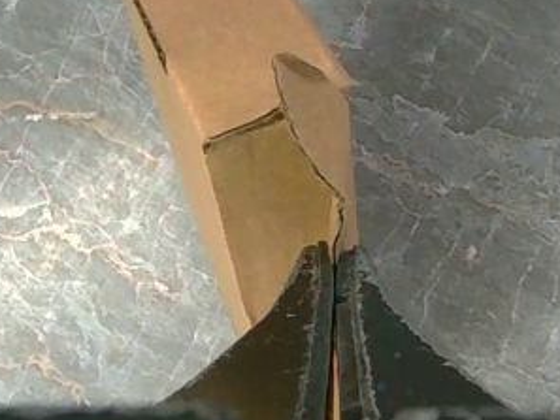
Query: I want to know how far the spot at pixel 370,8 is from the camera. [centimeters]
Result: 28.2
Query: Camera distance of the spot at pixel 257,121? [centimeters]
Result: 13.3
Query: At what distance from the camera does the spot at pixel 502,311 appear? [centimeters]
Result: 27.6
